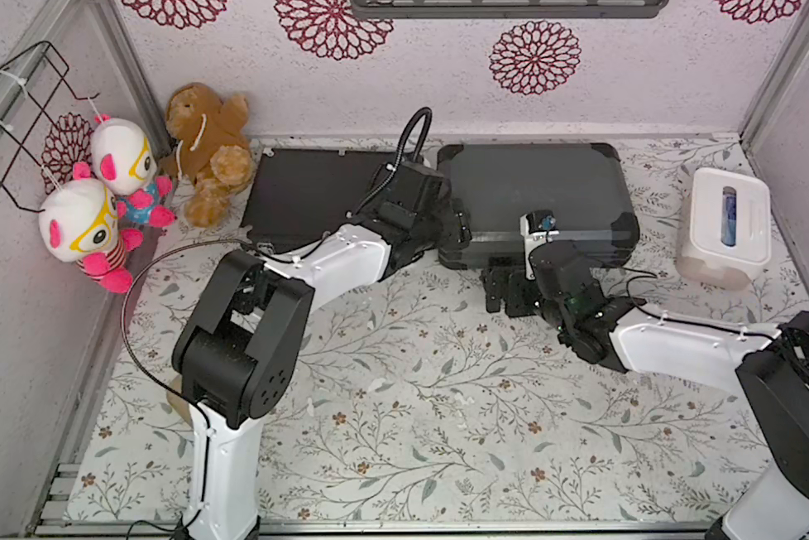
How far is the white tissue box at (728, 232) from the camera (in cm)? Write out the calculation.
Edge pixels: (718, 289), (738, 174)
Real span ≈ 20.6 cm
Span in pixels = √((738 - 718)² + (289 - 174)²) = 117 px
Focal length ≈ 620 px
Distance = focal length · real span / span in pixels = 620 · 20.6 / 117 = 109.2 cm
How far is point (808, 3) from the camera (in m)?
1.05
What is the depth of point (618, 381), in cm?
92.1
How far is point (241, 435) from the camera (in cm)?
55.5
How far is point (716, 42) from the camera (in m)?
1.12
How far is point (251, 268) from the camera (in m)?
0.56
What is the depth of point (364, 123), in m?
1.25
